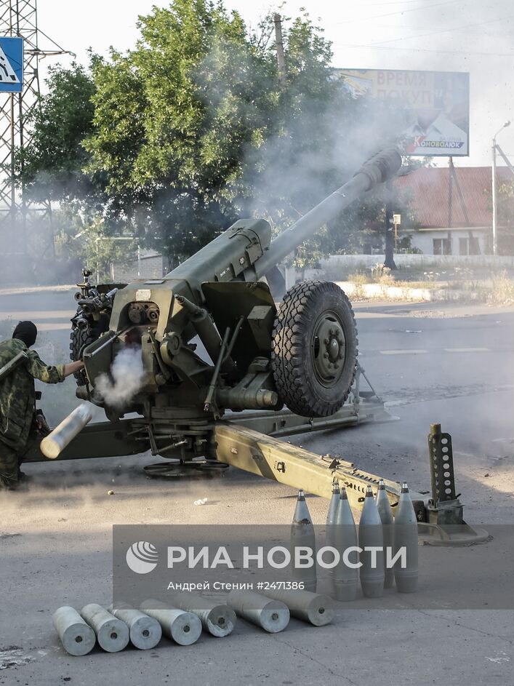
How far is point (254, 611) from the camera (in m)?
4.848
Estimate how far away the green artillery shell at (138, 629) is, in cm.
466.4
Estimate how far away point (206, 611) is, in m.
4.770
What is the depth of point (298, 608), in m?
4.930
